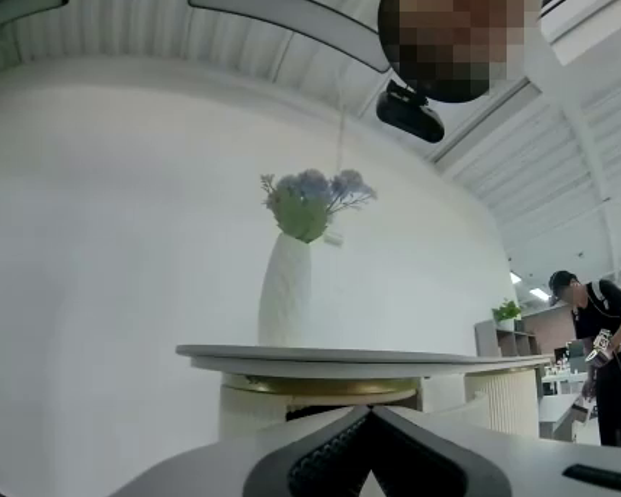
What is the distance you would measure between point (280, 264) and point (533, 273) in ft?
18.04

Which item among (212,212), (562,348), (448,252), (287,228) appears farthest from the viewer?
(562,348)

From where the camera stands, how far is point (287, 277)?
0.989 feet

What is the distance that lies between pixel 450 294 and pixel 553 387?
463.2 cm

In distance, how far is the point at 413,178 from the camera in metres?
1.61

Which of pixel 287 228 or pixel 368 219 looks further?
pixel 368 219

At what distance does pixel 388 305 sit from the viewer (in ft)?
3.09

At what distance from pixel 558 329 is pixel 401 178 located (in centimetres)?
695.2

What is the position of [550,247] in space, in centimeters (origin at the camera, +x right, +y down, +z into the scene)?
(401.2, -27.8, 235.6)

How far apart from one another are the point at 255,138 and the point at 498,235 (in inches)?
99.81

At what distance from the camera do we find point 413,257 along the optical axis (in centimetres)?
116.5

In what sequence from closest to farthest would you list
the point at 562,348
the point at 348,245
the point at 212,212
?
the point at 212,212 → the point at 348,245 → the point at 562,348

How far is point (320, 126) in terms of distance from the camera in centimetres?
148.0

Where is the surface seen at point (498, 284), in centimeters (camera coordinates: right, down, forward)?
(163.2, 25.3, 143.9)

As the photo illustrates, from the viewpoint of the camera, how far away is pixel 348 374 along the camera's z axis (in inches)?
7.00

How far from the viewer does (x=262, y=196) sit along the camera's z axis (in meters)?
1.02

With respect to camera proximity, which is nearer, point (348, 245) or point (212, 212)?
point (212, 212)

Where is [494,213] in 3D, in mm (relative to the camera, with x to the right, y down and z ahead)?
(2345, -587, 2256)

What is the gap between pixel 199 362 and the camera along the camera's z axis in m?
0.23

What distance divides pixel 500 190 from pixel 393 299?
224.8 cm

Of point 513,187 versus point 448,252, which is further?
point 513,187

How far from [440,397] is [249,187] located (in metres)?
1.36

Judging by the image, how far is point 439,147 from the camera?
1.79 meters
